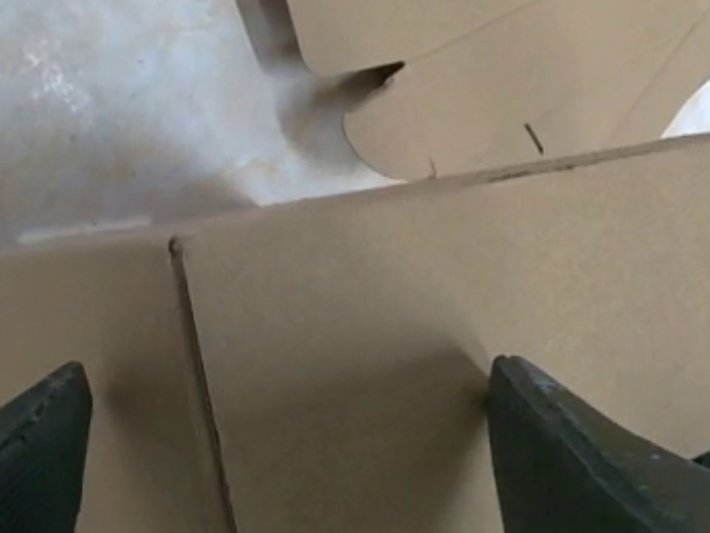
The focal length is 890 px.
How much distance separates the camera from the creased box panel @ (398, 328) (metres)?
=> Its depth is about 0.161 m.
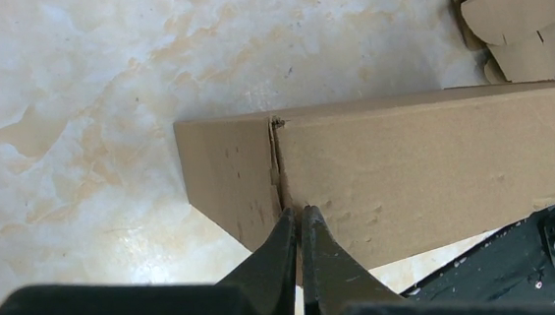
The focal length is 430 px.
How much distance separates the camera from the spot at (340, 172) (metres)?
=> Its depth is about 0.157 m.
